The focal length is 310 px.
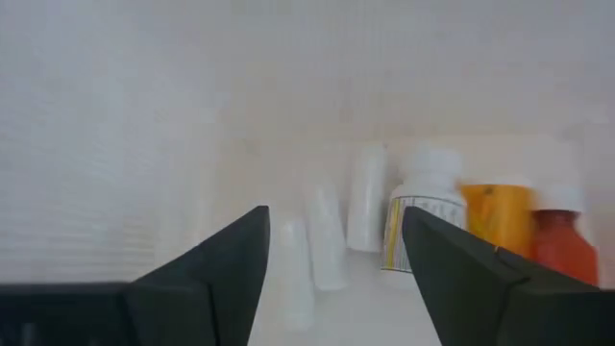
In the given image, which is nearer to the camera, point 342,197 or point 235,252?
point 235,252

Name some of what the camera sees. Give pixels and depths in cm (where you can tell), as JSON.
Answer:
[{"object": "red bottle", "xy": [563, 244], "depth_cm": 19.7}, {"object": "white pill bottle", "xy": [430, 185]}, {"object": "orange bottle", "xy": [496, 216], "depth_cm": 21.4}]

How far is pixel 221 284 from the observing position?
0.207 ft

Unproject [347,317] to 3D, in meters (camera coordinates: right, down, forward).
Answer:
(0.029, 0.106, 0.225)

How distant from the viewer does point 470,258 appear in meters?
0.070

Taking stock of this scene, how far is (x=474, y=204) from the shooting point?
0.224 m

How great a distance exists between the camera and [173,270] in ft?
0.202

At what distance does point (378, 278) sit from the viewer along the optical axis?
0.229 metres

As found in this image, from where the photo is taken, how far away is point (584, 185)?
22.7 cm

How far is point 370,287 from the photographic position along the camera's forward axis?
22.8 cm

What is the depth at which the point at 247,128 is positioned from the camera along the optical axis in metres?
0.277

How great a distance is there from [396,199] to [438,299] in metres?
0.152

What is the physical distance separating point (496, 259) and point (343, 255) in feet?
0.572

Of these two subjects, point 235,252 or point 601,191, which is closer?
point 235,252

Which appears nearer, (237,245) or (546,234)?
(237,245)

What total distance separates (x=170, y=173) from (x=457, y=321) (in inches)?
10.14

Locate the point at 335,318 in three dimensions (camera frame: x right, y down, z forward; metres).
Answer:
(0.021, 0.107, 0.226)
